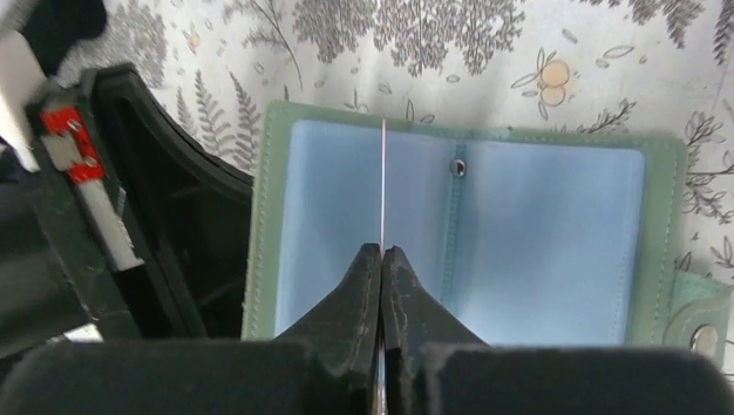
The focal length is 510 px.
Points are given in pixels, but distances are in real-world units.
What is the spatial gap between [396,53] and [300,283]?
0.107 m

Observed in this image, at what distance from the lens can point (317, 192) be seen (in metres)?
0.183

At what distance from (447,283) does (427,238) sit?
0.018 meters

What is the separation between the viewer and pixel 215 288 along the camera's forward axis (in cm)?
18.1

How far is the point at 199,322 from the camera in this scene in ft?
0.565

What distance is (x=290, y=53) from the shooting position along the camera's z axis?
10.03 inches

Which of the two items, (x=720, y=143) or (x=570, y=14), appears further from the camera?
(x=570, y=14)

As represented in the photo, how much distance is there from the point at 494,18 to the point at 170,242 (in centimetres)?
14.3

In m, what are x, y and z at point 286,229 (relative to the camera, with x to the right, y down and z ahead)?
(-0.028, 0.007, 0.177)

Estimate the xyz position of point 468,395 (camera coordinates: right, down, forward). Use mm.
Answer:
(6, 12, 31)

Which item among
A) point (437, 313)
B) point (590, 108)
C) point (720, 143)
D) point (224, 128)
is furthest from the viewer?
point (224, 128)

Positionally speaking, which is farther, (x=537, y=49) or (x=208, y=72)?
(x=208, y=72)

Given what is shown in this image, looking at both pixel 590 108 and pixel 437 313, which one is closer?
pixel 437 313

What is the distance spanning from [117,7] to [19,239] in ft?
0.839

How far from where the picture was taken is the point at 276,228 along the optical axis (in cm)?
17.5

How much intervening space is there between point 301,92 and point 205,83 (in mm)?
75

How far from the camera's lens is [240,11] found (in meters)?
0.275

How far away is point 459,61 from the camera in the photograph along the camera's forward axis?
20.2 centimetres

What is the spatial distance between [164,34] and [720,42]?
29.1 cm

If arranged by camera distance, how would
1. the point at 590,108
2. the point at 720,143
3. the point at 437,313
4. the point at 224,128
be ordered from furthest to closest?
1. the point at 224,128
2. the point at 590,108
3. the point at 720,143
4. the point at 437,313

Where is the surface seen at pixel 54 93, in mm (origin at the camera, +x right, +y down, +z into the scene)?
(-89, -33, 146)

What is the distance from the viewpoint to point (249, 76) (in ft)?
0.892

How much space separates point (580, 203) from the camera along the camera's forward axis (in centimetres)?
16.9
